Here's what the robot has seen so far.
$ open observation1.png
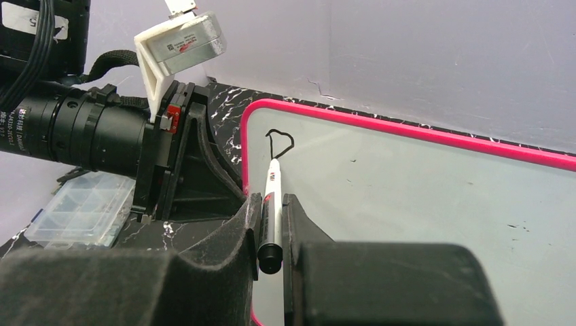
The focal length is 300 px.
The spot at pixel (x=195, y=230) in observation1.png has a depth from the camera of 19.1in.
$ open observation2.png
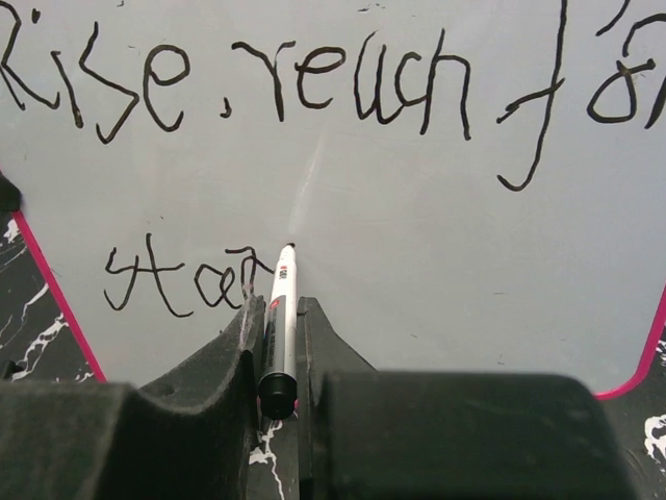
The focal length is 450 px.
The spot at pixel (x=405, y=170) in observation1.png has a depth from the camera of 7.7in.
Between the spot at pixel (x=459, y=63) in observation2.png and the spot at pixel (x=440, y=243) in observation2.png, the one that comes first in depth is the spot at pixel (x=459, y=63) in observation2.png.
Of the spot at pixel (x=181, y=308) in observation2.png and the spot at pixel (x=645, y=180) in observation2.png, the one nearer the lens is the spot at pixel (x=645, y=180) in observation2.png.
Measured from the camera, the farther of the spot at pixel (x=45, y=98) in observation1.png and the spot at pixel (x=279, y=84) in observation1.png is the spot at pixel (x=279, y=84) in observation1.png.
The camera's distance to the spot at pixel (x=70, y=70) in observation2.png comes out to 7.7in.
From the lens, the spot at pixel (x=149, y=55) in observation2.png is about 7.5in away.
